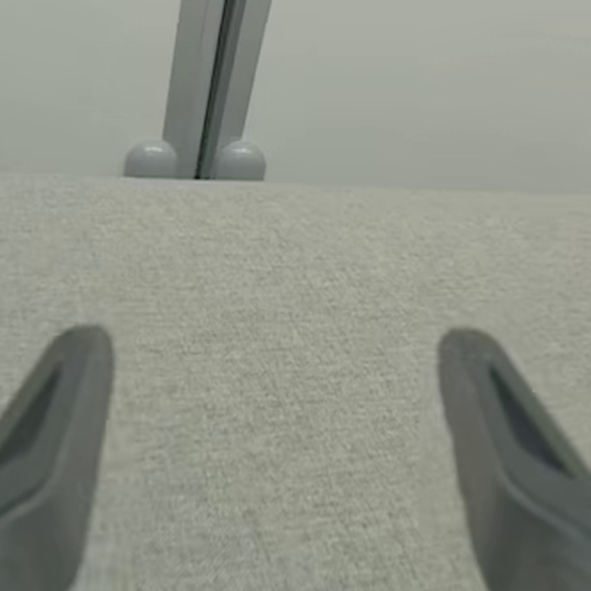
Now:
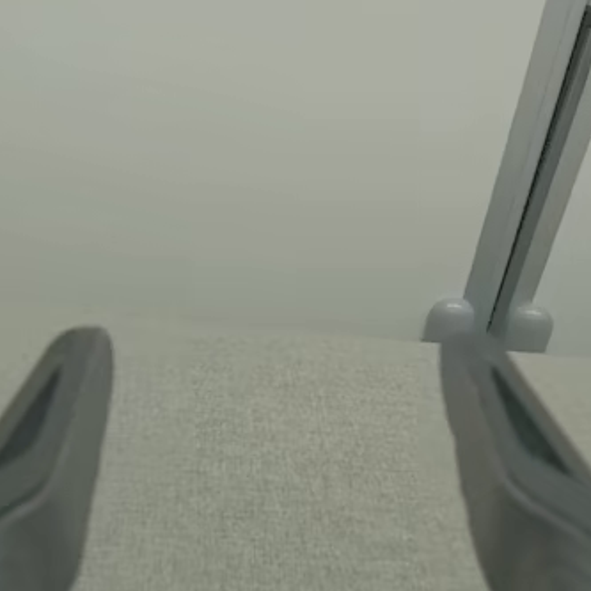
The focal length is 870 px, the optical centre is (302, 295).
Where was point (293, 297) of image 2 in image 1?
out of view
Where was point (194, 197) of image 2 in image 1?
out of view
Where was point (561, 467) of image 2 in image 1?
on the gripper
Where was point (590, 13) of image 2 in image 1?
out of view
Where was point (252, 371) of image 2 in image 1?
out of view
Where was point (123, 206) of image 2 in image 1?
out of view
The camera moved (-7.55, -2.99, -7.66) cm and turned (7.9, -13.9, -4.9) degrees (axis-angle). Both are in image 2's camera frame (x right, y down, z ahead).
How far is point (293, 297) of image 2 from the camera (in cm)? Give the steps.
Same point in image 1: out of view, so can't triangulate
Depth by eye: about 72.9 cm
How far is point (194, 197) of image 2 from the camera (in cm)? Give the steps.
Same point in image 1: out of view, so can't triangulate
Depth by eye: about 68.1 cm
